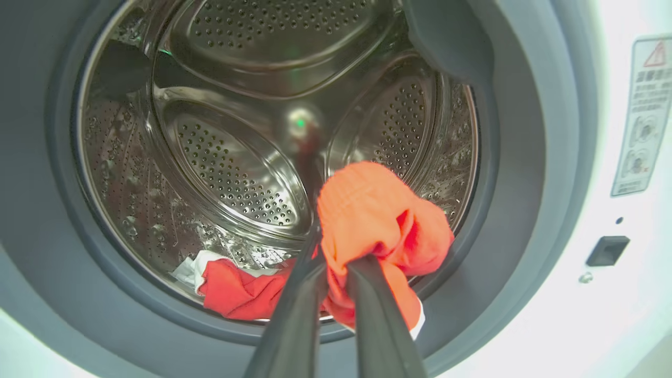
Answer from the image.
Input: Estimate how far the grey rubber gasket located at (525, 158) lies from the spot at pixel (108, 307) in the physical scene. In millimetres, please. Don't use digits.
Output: Two hundred seventy-eight millimetres
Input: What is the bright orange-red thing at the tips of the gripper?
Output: It is a bunched-up piece of fabric, perhaps a garment.
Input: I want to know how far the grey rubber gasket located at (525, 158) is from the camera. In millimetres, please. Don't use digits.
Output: One hundred twenty-three millimetres
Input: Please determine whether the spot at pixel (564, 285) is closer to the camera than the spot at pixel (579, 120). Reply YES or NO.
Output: NO
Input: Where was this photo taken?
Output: At the open front of a washing machine.
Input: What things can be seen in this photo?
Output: A metal drum, a grey ring around its opening, red and white fabric, dark gripper fingers, a white machine front and a label with a warning triangle.
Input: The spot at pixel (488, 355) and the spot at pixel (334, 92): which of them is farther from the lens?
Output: The spot at pixel (334, 92)
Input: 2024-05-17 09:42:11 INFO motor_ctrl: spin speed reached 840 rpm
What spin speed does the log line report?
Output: 840 rpm
